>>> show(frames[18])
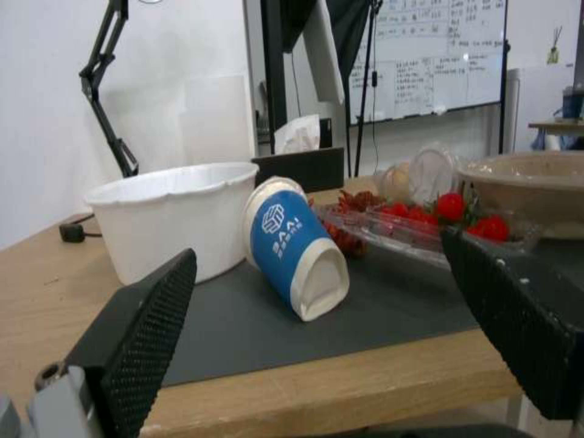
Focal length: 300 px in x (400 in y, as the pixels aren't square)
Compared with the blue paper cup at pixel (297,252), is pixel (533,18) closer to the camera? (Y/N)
N
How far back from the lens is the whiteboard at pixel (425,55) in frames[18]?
2.526 metres
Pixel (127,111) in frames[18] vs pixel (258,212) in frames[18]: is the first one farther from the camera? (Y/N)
Y
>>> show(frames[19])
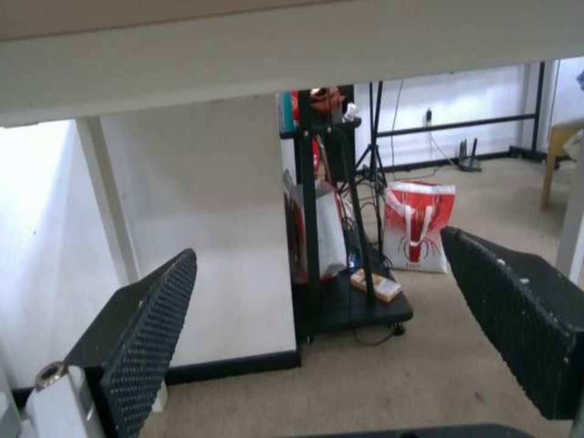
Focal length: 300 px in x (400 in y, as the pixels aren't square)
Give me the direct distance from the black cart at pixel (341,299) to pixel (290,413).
0.391 metres
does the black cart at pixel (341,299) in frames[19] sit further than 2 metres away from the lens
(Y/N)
N
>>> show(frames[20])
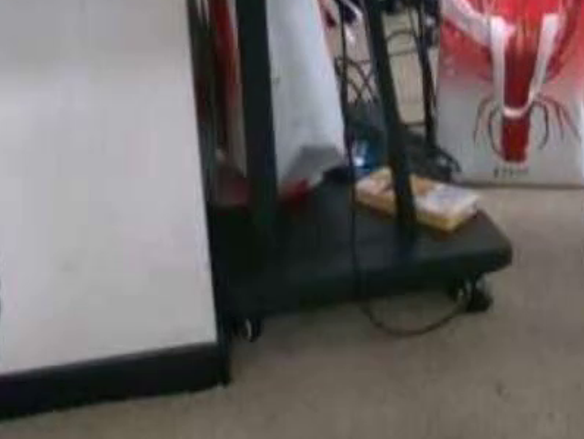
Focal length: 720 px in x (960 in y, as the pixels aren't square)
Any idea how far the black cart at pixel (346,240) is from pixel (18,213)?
0.470 metres
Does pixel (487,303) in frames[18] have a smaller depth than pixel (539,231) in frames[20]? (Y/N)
Y
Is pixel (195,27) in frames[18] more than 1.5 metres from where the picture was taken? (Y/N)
N
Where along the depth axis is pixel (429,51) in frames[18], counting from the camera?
2.521 metres
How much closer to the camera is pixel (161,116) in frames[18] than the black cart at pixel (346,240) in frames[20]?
0.313 metres
